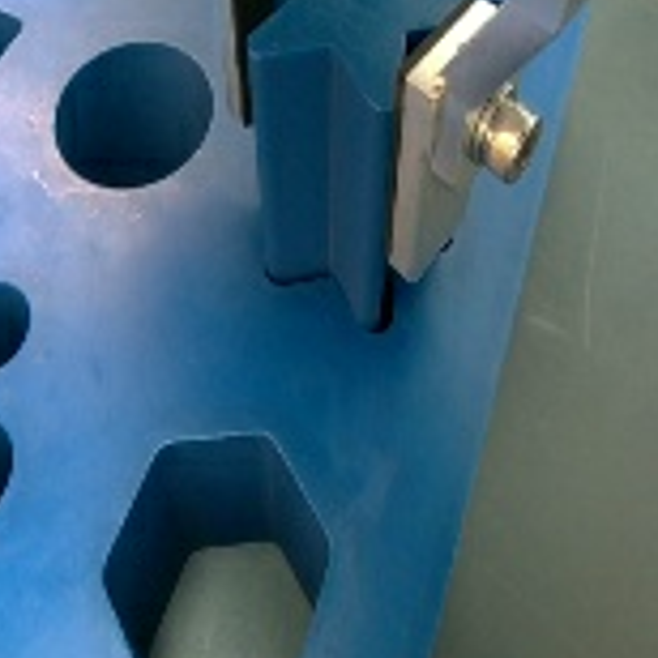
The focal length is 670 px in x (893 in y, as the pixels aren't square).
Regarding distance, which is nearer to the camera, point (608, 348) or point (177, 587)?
point (177, 587)

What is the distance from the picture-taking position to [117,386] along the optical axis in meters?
0.143

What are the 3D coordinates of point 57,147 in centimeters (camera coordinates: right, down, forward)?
(-7.3, -3.7, 17.6)

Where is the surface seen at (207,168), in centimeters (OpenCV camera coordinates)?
(-3.1, -3.1, 16.8)

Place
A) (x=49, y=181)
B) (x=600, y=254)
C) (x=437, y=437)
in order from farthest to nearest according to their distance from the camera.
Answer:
(x=600, y=254), (x=49, y=181), (x=437, y=437)

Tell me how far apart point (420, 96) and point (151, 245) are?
0.080 meters

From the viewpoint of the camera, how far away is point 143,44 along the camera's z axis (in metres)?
0.189

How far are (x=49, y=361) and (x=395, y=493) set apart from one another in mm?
78

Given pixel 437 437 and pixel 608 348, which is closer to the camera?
pixel 437 437

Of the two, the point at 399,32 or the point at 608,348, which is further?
the point at 608,348

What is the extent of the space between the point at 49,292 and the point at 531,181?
12.0cm

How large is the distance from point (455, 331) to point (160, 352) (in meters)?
0.066

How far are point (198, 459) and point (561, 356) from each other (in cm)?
11.9

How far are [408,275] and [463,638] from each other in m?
0.082

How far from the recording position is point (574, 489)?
19.0 centimetres

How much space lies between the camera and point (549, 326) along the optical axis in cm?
21.2

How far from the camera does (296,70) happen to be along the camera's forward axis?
0.116 metres

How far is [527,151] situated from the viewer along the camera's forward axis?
0.105 meters

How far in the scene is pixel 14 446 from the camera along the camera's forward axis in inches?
5.37

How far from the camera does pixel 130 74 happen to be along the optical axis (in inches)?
7.65

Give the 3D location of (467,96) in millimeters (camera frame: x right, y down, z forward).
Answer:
(21, -27, 102)

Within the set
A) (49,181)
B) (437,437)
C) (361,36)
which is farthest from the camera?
(49,181)

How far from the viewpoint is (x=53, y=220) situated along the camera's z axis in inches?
6.34
